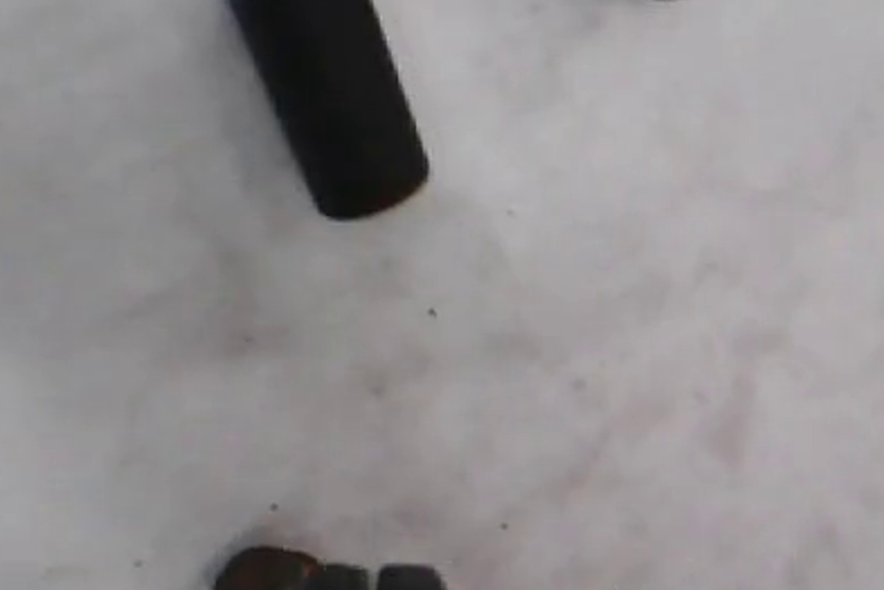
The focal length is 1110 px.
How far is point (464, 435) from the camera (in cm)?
19.4
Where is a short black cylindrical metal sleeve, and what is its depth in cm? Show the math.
Position in the image: (300, 1)
Opposite edges: (272, 100), (390, 56)
Span in the image = √((390 - 272)² + (100 - 56)²) = 126 px
Real span ≈ 1.7 cm
Depth = focal length × real span / span in the image = 1110 × 1.7 / 126 = 15.0 cm
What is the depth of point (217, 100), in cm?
15.3
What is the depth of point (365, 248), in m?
0.172
